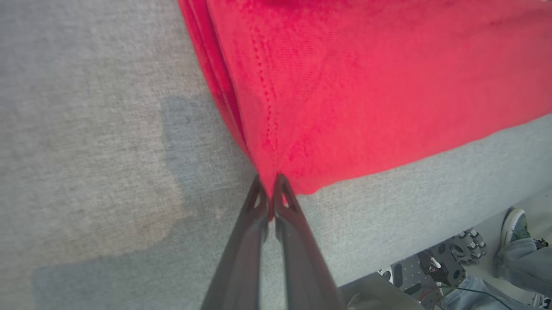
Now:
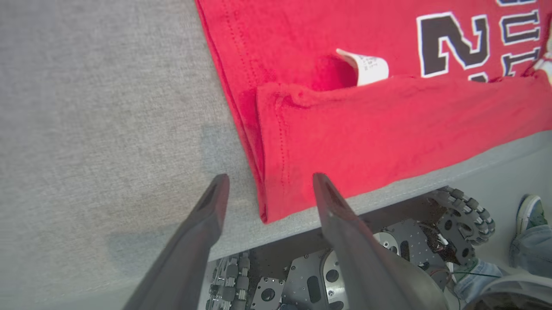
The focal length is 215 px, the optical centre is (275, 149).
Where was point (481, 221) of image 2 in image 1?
[474, 245]
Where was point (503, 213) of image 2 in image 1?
[488, 228]
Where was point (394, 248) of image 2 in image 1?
[387, 272]
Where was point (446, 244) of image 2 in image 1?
[438, 267]
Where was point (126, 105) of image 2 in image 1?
[80, 202]
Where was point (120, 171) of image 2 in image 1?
[78, 279]
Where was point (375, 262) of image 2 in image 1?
on the gripper
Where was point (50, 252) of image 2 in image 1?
out of view
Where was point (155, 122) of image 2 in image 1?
[123, 220]
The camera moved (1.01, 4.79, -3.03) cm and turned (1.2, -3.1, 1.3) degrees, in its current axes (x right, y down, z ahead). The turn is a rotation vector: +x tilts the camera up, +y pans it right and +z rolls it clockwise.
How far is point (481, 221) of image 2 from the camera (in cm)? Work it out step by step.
Match in image 1: (474, 245)
Lens distortion: too large to triangulate
Depth by eye: about 42.4 cm
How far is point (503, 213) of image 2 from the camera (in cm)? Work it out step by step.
Match in image 1: (488, 228)
Lens distortion: too large to triangulate
Depth by eye: about 65.6 cm
